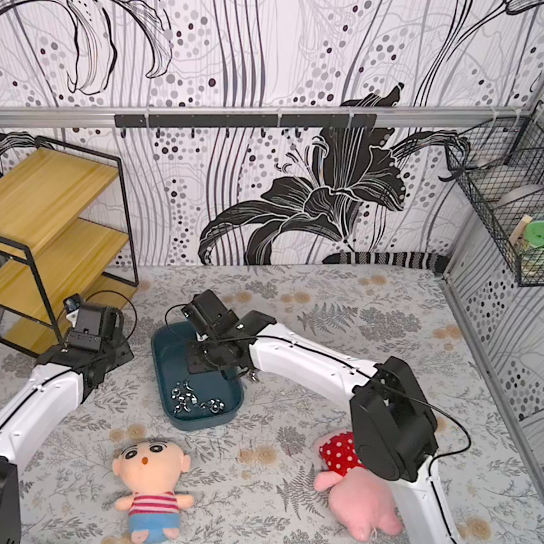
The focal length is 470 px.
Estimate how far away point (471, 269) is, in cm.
119.1
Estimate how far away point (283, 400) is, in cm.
99.1
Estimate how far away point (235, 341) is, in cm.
69.2
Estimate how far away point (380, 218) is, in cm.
116.8
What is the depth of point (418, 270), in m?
1.236
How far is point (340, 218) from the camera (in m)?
1.166
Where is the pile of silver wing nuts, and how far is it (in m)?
(184, 400), 0.979 m
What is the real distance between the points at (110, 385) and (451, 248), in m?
0.938
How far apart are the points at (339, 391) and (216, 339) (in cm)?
24.4
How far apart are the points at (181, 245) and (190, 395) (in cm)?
42.9
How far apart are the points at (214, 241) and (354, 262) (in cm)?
38.1
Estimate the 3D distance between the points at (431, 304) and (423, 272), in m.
0.109
